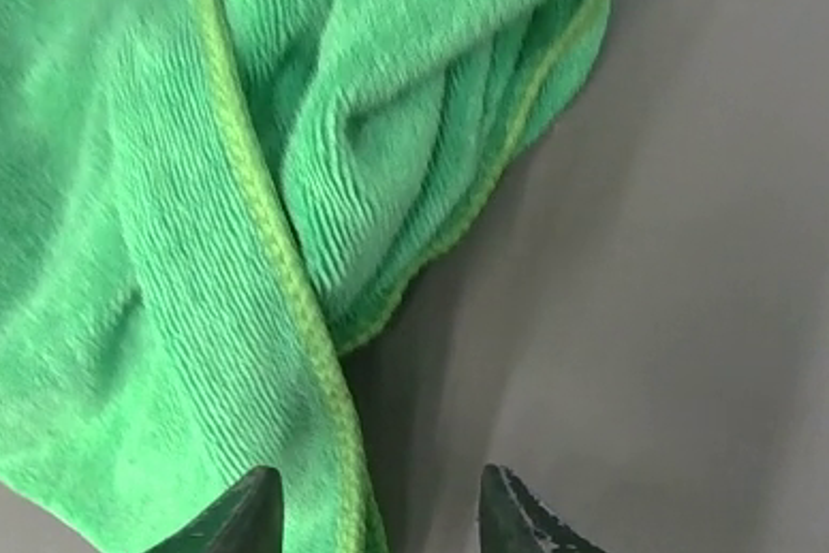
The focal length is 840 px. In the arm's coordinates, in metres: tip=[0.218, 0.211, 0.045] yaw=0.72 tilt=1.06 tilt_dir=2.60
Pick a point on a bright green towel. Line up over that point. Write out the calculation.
Bright green towel: pixel (167, 150)
Where the gripper would land: (458, 482)
Offset right in the image ~ -0.031 m
Offset up in the image ~ 0.059 m
Image right, in the arm's axes = (cos(yaw), sin(yaw)) = (cos(0.72), sin(0.72)) = (0.752, 0.659)
Image up, in the arm's axes = (-sin(yaw), cos(yaw)) = (-0.659, 0.752)
Move = offset right * image right + offset up * image up = -0.031 * (0.752, 0.659) + 0.059 * (-0.659, 0.752) = (-0.062, 0.024) m
Target = tip + move = (0.218, 0.211) + (-0.062, 0.024) = (0.156, 0.235) m
Distance to move = sqrt((-0.062)**2 + 0.024**2) = 0.066 m
Lined up already (within 0.02 m)? 0.066 >= 0.02, so no
